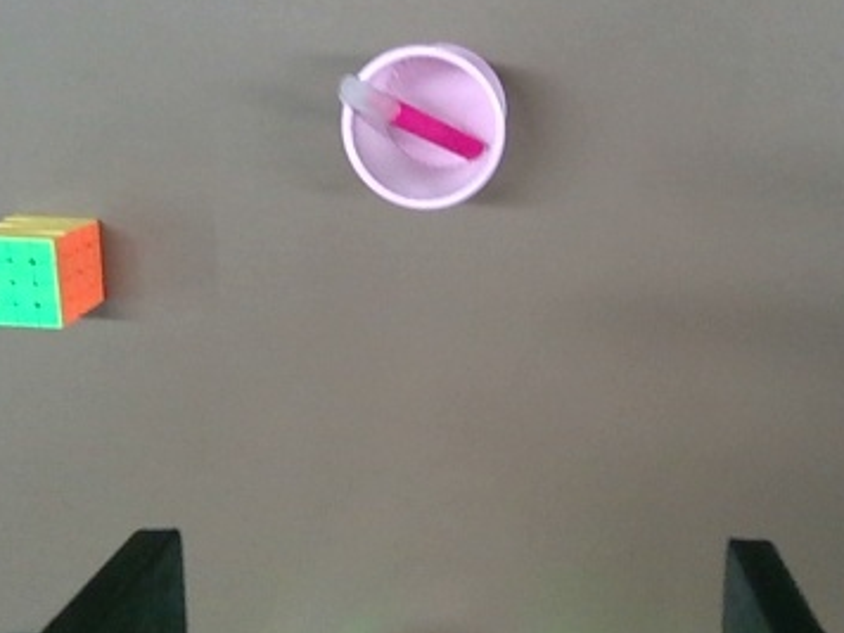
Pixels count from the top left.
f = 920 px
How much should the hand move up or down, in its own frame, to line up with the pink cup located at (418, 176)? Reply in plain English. The TCP, moving up or down in the gripper frame to center on the pink cup located at (418, 176), needs to go 7.0 cm up.
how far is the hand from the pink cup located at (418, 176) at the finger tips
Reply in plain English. The distance separating the pink cup located at (418, 176) from the fingertips is 42.4 cm.
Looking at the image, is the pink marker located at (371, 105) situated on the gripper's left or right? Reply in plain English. With the gripper as reference, the pink marker located at (371, 105) sits to the left.
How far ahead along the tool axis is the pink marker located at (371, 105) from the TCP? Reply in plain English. In the gripper's forward direction, the gap from the tips to the pink marker located at (371, 105) measures 34.6 cm.
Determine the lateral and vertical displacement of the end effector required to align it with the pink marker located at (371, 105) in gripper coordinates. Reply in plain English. To center the pink marker located at (371, 105) on the tool axis, the gripper moves 6.6 cm to the left and 10.9 cm up.
